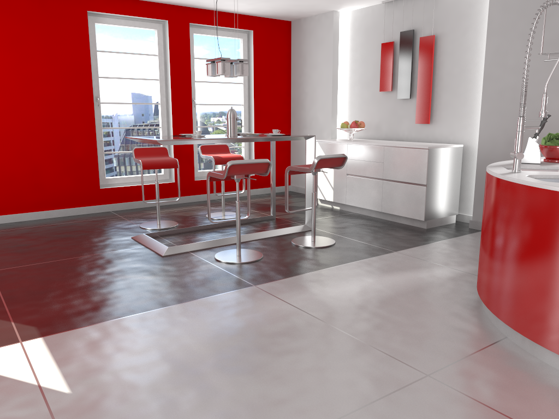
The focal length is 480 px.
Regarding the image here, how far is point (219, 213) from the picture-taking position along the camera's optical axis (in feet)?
19.7

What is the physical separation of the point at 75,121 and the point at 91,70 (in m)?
0.67

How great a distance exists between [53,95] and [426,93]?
4.34 metres

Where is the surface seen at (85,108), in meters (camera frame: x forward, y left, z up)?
(5.81, 2.33, 1.21)

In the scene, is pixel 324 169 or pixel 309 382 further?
pixel 324 169

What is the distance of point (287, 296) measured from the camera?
3.27m

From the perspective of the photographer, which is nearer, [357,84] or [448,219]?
[448,219]

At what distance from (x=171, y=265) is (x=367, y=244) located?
1837 millimetres

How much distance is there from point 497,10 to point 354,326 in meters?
3.69

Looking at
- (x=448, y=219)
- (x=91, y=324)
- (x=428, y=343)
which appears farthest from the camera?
(x=448, y=219)

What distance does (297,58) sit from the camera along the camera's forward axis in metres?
7.32

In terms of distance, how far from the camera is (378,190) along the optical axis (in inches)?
222

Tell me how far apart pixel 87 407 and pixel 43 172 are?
170 inches

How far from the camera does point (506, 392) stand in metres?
2.14

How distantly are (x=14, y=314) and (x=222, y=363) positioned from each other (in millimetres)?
1475

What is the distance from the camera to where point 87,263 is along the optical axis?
13.1ft

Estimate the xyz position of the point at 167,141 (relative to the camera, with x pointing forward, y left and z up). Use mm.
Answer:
(4046, 933, 573)

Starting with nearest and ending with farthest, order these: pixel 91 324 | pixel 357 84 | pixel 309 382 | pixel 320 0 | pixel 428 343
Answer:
pixel 309 382 → pixel 428 343 → pixel 91 324 → pixel 320 0 → pixel 357 84

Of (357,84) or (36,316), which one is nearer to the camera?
(36,316)

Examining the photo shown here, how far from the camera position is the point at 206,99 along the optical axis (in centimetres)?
685

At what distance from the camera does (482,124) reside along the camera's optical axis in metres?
5.00

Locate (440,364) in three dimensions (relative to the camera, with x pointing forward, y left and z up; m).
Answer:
(2.38, -0.79, -0.76)

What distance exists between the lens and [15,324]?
2828 mm
